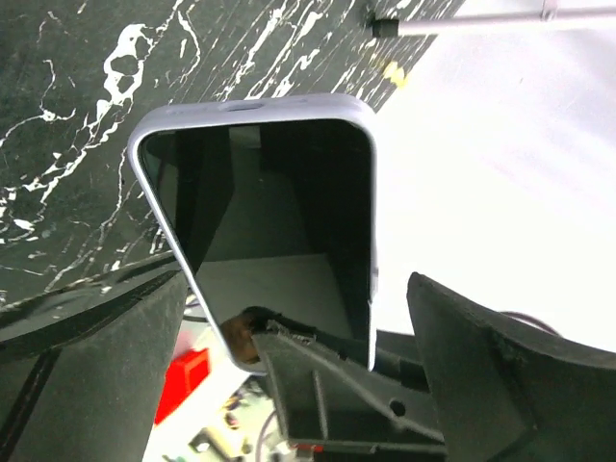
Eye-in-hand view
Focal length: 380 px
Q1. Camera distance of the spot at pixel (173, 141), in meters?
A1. 0.103 m

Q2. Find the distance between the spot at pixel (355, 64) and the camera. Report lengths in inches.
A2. 16.7 in

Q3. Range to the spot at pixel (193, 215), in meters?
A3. 0.124 m

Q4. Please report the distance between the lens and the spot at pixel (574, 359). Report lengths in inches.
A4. 2.7 in

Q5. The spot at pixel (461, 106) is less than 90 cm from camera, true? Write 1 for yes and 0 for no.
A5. 1

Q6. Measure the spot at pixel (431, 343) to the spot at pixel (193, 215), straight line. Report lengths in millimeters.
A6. 89 mm

